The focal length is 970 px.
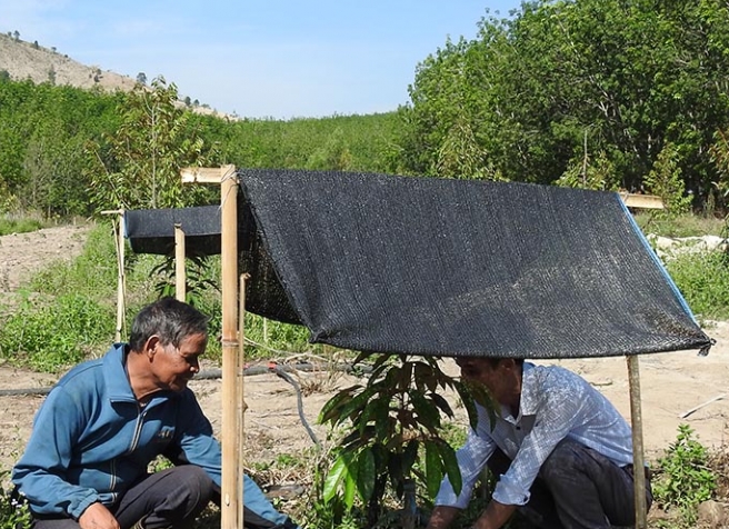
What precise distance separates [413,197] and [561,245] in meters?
0.58

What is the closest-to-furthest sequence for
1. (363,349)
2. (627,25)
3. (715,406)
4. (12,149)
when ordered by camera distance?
(363,349)
(715,406)
(627,25)
(12,149)

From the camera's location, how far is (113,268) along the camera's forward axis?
13.4 meters

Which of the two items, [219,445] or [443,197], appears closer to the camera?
[443,197]

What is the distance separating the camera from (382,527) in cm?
431

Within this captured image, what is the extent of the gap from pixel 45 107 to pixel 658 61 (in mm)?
34413

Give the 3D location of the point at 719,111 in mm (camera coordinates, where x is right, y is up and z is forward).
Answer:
(10340, 4438, 28323)

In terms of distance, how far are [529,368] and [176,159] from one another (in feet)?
29.2

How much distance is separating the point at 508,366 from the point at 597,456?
1.85 ft

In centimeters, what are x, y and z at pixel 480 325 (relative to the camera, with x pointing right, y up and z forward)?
(37, -19, 304)

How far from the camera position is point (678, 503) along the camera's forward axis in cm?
468

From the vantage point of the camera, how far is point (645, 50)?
2928cm

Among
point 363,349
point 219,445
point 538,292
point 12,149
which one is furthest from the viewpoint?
point 12,149

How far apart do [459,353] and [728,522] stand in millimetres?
2347

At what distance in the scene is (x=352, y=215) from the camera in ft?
10.4

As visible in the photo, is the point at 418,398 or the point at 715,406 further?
the point at 715,406

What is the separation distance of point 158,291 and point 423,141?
31.5 meters

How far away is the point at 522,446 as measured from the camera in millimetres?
3589

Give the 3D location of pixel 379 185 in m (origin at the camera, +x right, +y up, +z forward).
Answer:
(0.05, 0.27, 3.28)

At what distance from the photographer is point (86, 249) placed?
1761cm

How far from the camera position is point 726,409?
277 inches

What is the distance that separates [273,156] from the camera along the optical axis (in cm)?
4892
